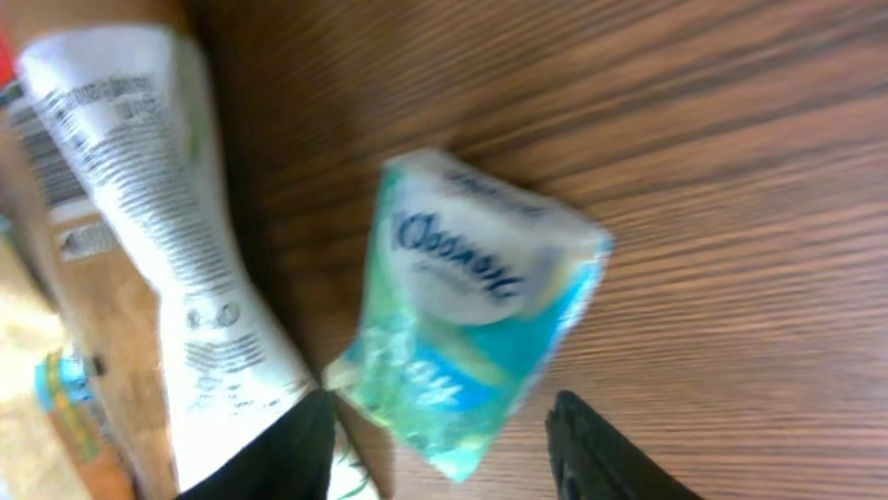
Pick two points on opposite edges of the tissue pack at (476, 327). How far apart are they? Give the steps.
True span ~ 4.7 cm
Edges: (365, 279), (548, 359)
Span in the image = sqrt((548 - 365)**2 + (359 - 279)**2) = 200 px
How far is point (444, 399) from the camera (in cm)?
10.8
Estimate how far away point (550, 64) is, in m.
0.107
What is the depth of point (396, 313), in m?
0.106
